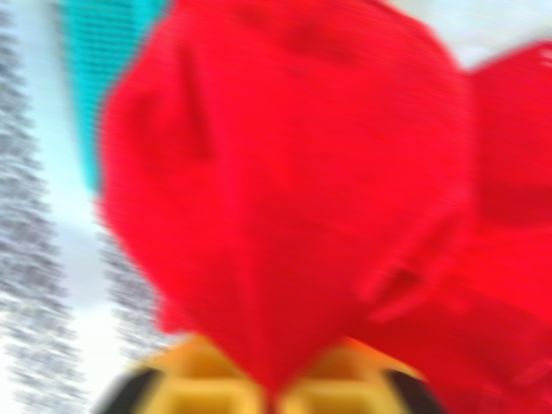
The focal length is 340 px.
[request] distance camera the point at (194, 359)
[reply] 7.1cm
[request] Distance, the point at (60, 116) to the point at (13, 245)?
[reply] 19.5cm
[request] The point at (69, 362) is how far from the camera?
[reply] 46.3cm
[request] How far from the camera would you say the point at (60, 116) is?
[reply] 49.6cm
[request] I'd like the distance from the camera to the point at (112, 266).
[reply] 51.7cm
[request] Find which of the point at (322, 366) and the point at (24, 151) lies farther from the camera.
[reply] the point at (24, 151)
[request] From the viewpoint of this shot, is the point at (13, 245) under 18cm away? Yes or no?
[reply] no
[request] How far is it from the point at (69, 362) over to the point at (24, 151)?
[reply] 29.8cm
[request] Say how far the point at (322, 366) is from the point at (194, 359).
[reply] 2.7cm
